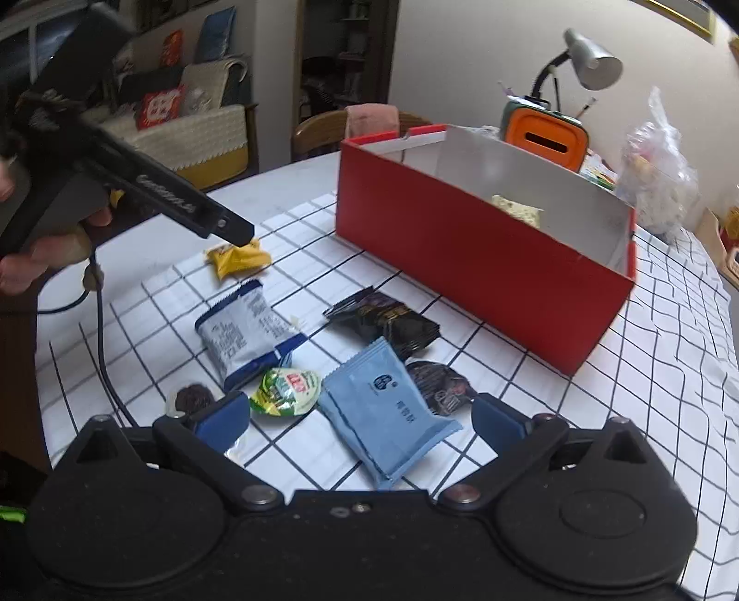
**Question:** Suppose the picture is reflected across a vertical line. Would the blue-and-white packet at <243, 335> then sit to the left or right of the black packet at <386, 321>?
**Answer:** right

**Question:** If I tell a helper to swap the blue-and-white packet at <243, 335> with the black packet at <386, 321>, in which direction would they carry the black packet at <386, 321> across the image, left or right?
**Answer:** left

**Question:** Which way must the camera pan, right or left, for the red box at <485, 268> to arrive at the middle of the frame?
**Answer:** right

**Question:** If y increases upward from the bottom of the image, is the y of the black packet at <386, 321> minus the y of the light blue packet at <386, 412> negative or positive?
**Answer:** positive

